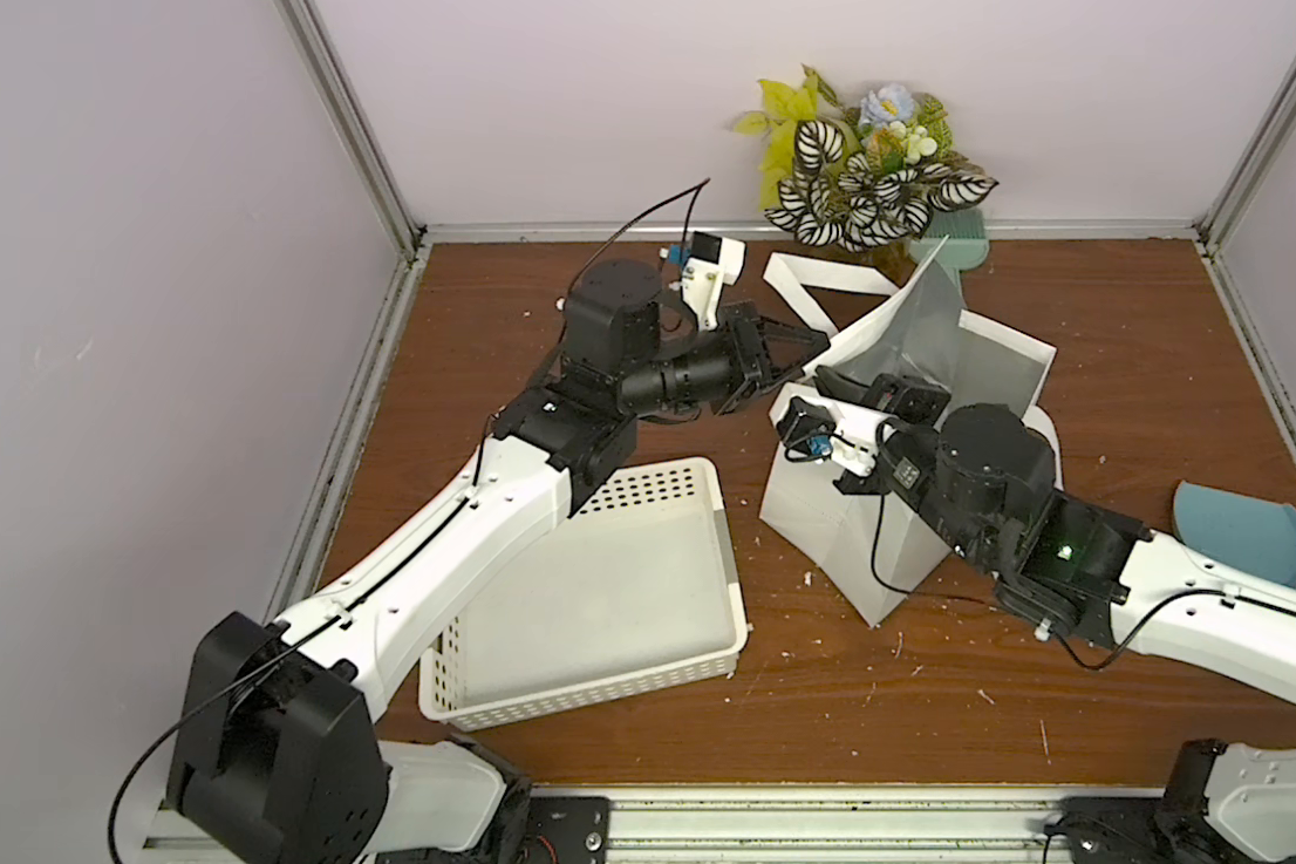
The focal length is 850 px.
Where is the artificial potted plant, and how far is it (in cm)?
(870, 175), 94.7 cm
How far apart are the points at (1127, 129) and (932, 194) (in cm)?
35.3
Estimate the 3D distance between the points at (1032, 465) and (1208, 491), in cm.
55.5
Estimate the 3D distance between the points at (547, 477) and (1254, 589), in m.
0.430
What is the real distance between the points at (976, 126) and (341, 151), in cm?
83.7
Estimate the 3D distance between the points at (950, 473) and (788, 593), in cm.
42.4
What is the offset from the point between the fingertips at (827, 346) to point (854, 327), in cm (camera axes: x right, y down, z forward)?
2.5, -1.5, 2.1
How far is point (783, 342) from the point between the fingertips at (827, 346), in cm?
3.9
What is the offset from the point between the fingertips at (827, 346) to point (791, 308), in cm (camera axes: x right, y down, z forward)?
-3.0, -3.2, 3.0
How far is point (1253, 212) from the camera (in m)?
1.199
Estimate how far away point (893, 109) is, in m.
0.986
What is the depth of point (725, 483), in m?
0.888
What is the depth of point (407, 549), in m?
0.487
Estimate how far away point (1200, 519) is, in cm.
93.8
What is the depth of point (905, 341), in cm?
94.8
